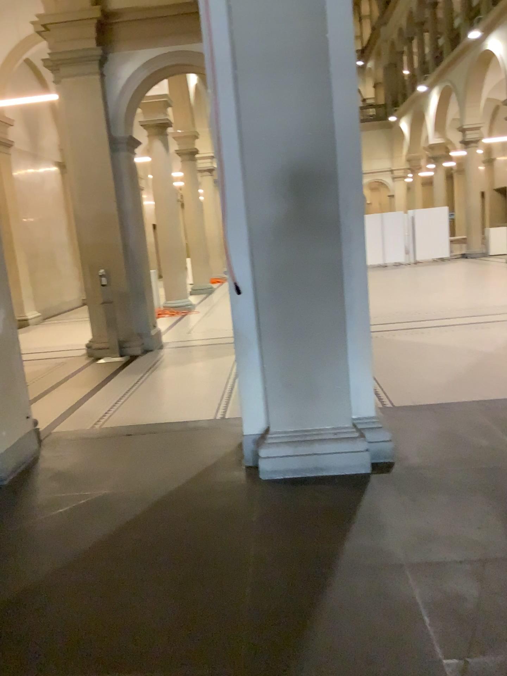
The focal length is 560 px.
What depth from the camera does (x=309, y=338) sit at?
357 cm

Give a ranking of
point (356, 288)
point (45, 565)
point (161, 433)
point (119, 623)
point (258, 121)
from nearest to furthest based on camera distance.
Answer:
1. point (119, 623)
2. point (45, 565)
3. point (258, 121)
4. point (356, 288)
5. point (161, 433)

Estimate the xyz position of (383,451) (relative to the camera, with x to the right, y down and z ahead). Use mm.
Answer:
(857, 795, 3691)

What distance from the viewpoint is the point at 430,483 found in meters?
3.36

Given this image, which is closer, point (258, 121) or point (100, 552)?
point (100, 552)

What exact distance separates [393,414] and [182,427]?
1745mm

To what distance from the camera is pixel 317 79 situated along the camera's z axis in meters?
3.31

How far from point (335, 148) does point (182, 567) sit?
2.52m

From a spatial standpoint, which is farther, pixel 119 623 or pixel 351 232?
pixel 351 232

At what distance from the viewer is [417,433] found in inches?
163

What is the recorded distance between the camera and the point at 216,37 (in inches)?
135

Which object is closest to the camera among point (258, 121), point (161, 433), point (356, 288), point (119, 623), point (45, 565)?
point (119, 623)

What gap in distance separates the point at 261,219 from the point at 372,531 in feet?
6.22

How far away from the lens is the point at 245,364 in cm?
376

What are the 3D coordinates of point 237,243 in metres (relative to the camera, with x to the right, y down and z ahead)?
(-0.09, -0.56, 3.59)

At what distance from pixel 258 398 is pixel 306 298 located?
0.75 meters

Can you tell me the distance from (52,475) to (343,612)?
247 cm

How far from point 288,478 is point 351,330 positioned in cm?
104

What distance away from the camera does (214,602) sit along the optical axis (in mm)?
2457

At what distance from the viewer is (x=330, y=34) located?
3.28 m

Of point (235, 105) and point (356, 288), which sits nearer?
point (235, 105)

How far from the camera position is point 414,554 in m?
2.66

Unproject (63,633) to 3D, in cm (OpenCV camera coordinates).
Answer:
(-79, 126, 234)
